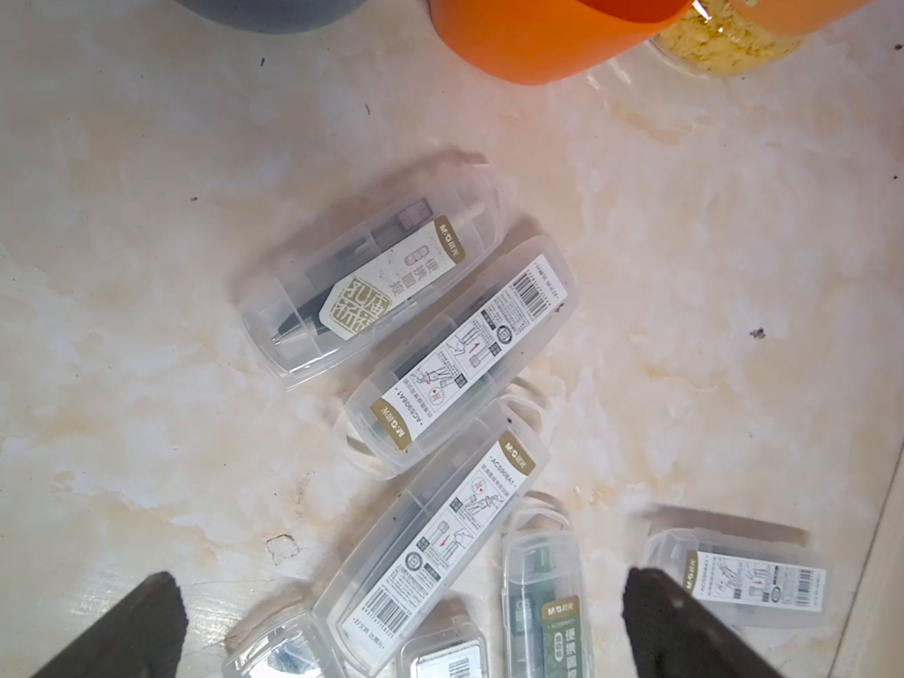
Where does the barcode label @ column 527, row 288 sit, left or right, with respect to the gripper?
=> Right.
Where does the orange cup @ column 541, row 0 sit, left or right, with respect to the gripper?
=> Right.
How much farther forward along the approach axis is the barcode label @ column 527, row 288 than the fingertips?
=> 15.2 cm.
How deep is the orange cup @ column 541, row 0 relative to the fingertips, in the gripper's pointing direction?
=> 14.1 cm.
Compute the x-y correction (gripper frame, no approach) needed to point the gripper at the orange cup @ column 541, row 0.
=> 5.1 cm to the right, 11.2 cm up.
